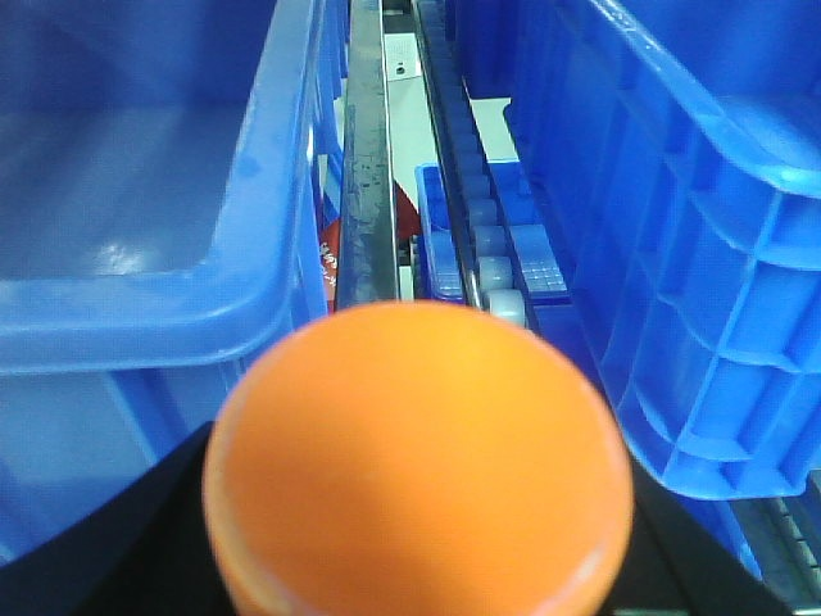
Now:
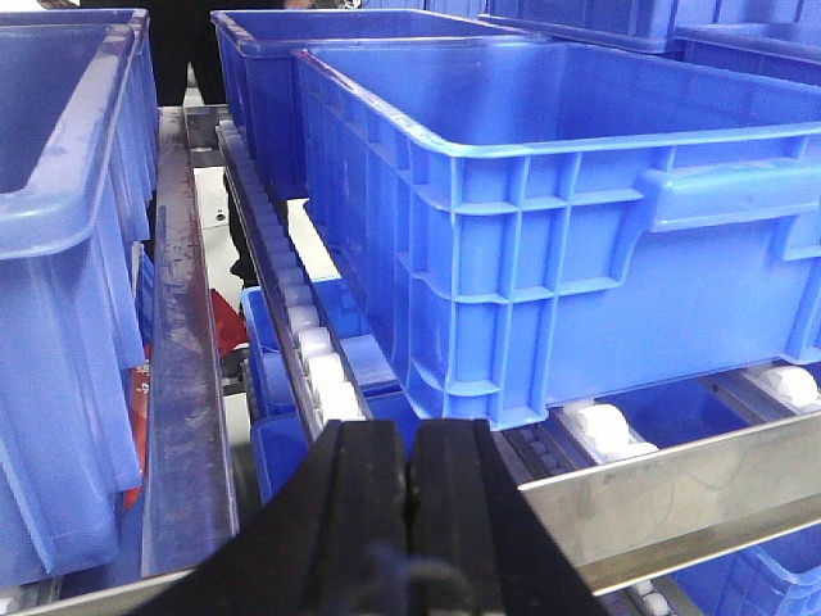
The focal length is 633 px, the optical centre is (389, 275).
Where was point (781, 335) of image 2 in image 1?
out of view
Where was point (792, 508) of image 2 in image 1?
out of view
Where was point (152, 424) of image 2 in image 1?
hidden
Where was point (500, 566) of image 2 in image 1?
on the gripper
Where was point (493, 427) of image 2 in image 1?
[728, 492]
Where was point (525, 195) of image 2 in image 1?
out of view
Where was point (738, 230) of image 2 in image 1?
out of view
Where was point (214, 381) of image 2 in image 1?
hidden
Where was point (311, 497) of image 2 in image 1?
on the gripper
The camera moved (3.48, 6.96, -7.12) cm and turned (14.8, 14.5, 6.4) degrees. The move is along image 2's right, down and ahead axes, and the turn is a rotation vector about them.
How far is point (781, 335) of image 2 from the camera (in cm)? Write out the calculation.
In image 1: out of view, so can't triangulate
Estimated depth ≈ 41.0 cm
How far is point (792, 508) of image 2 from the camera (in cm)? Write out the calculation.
In image 1: out of view, so can't triangulate
Estimated depth ≈ 37.4 cm
